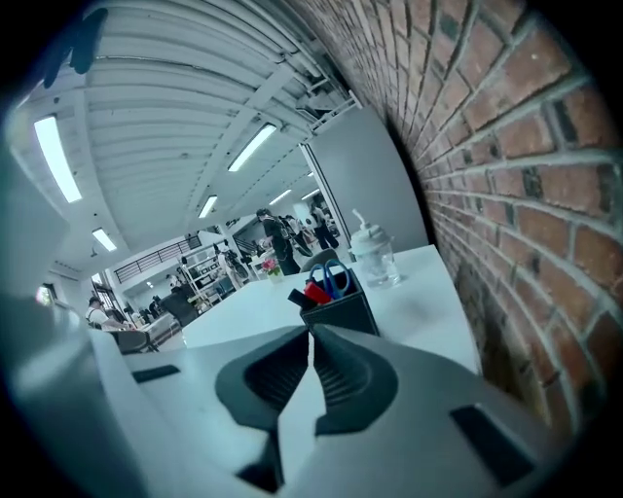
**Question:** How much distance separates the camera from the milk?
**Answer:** No milk in view, so I can't say.

**Question:** How far from the camera would you say the spot at (196, 144) is?
**Answer:** about 166 centimeters

**Question:** Locate the pen holder and estimate the distance from the camera (centimetres).
**Answer:** (344, 312), 17 centimeters

